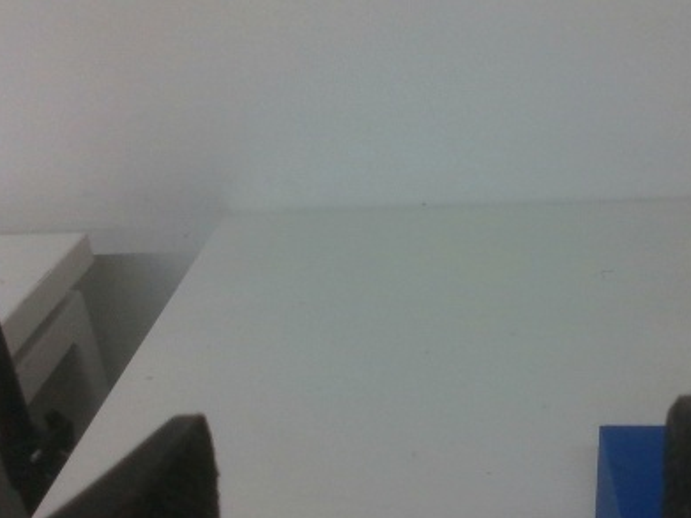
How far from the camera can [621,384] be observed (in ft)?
1.33

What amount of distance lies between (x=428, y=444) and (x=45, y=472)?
0.830 ft

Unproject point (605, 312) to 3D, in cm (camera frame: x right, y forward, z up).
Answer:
(15.7, 47.0, -3.2)

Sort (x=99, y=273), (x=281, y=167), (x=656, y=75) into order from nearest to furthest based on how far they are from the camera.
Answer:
(x=656, y=75)
(x=281, y=167)
(x=99, y=273)

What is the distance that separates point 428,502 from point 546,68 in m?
0.36

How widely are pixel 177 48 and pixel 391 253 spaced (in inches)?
8.72

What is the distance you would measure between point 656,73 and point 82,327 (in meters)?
0.48

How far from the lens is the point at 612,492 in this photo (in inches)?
10.69

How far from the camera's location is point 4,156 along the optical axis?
67.7 centimetres

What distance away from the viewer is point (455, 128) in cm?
60.9

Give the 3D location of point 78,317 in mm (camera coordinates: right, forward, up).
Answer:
(-209, 657, -46)

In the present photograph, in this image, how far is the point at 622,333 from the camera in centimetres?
44.8

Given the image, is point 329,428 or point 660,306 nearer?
point 329,428

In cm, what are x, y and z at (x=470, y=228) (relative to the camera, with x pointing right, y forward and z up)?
(9.5, 59.9, 2.3)

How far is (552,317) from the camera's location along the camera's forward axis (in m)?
0.47

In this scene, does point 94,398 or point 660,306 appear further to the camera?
point 94,398

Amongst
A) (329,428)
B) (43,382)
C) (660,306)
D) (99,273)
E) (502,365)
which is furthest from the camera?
(99,273)

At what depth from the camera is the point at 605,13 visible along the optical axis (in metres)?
0.55

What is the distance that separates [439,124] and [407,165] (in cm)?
4.2

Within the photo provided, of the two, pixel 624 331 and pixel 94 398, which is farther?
pixel 94 398

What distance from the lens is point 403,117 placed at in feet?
2.00

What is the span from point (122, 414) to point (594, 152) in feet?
1.27

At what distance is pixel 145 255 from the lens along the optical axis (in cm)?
70.2
